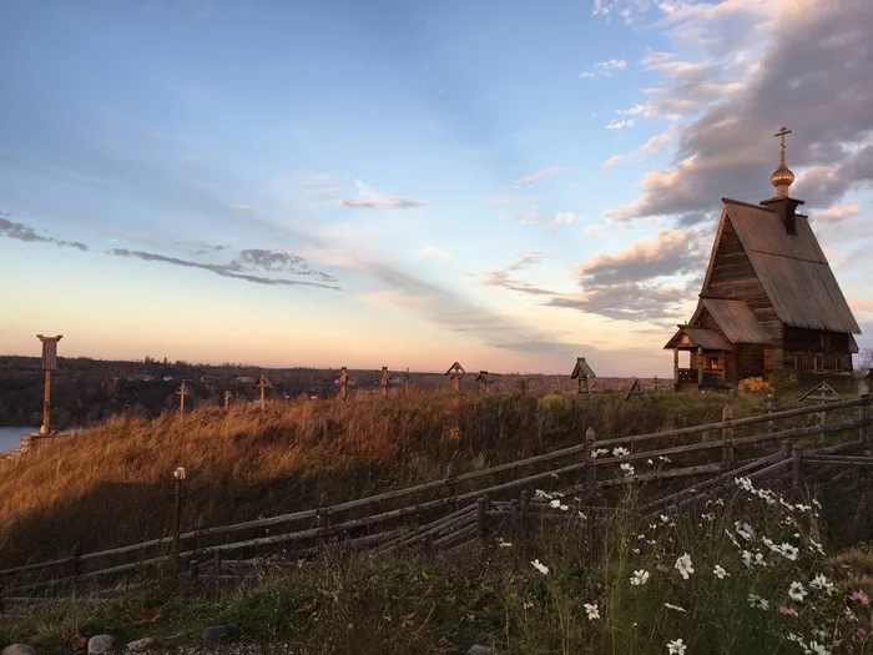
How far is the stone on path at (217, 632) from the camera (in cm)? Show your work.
Edge pixels: (201, 634), (230, 630)
Real size: about 24.8 cm
Size in the image = sqrt((230 - 201)^2 + (634 - 630)^2) = 29 px
Focal length: about 590 px
Depth = focal length * real size / size in the image = 590 * 24.8 / 29 = 504.6 cm
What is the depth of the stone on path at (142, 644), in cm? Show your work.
Edge pixels: (126, 649), (154, 640)
Real size: about 25.6 cm
Size in the image = sqrt((154 - 126)^2 + (649 - 640)^2) = 29 px
Depth = focal length * real size / size in the image = 590 * 25.6 / 29 = 520.8 cm
